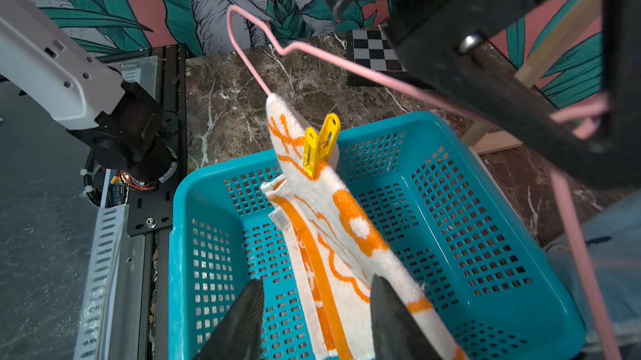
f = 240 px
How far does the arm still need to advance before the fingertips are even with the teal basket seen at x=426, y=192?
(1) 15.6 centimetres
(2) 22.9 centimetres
(2) 22.9 centimetres
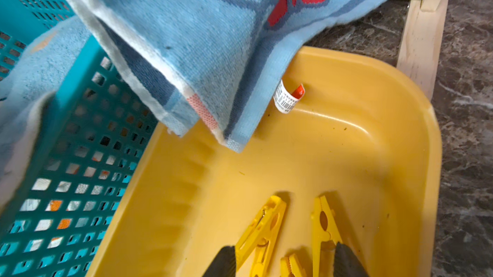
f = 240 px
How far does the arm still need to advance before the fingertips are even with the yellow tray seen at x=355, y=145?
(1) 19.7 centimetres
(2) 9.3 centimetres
(2) 9.3 centimetres
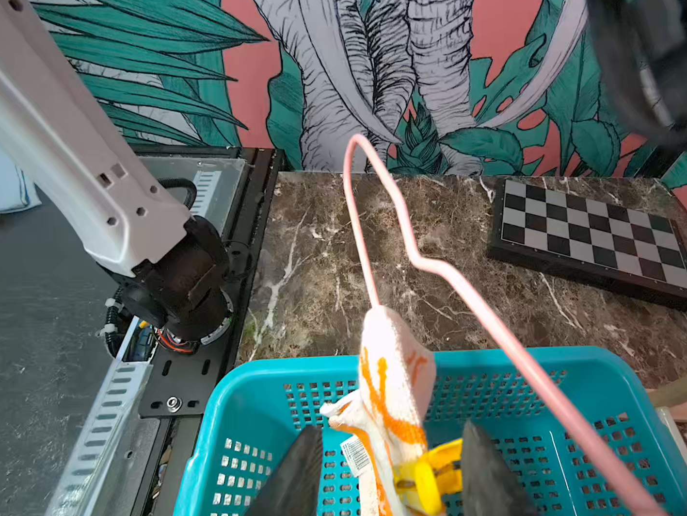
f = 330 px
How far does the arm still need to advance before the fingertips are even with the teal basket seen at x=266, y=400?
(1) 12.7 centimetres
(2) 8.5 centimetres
(1) 12.7 centimetres
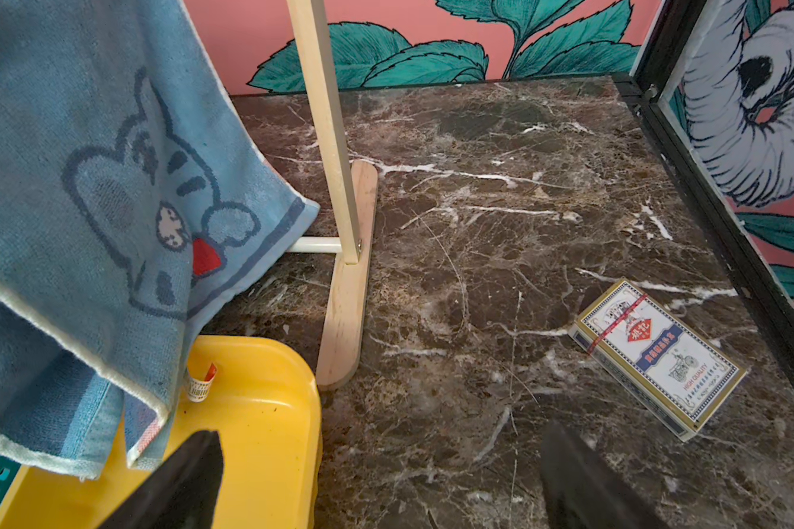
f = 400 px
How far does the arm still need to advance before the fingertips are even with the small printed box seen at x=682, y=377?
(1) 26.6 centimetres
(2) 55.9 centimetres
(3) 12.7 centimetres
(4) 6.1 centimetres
(3) 12.7 centimetres
